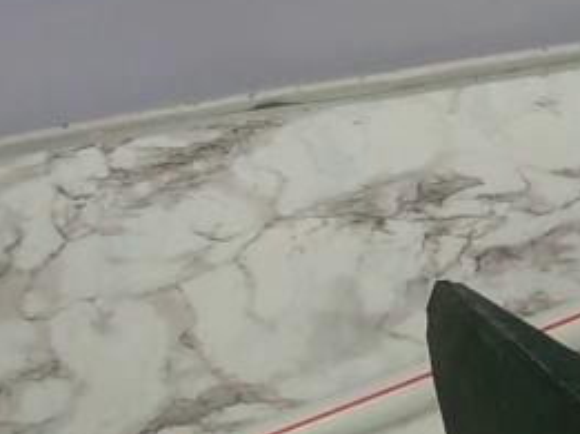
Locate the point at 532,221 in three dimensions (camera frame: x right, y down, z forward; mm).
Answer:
(141, 2, 524)

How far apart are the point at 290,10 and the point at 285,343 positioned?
0.204 m

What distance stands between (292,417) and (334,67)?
0.238 metres

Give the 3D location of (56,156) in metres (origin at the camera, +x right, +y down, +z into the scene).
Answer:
(-0.170, -0.044, 0.623)

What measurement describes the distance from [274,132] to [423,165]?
0.104 meters

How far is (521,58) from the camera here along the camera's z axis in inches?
22.69

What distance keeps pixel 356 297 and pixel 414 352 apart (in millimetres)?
48

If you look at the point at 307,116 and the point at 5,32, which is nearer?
the point at 5,32

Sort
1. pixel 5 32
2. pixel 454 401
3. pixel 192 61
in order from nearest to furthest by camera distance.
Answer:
pixel 454 401, pixel 5 32, pixel 192 61

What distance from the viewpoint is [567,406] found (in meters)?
0.094

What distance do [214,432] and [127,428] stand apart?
54 millimetres

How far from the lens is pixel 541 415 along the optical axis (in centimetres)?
10.2

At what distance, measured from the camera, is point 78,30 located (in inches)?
21.61

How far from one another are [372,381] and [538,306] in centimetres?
10.2

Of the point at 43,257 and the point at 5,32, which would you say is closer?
the point at 5,32

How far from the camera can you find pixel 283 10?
1.770ft

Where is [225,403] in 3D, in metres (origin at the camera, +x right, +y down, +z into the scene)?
(-0.038, 0.109, 0.512)

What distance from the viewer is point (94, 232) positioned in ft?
1.921

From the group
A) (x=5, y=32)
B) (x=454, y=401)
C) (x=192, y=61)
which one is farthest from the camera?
(x=192, y=61)

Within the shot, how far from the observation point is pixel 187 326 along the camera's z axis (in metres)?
0.539

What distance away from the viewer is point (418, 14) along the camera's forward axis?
1.795ft

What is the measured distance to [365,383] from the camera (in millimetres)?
495

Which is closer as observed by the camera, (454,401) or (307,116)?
(454,401)
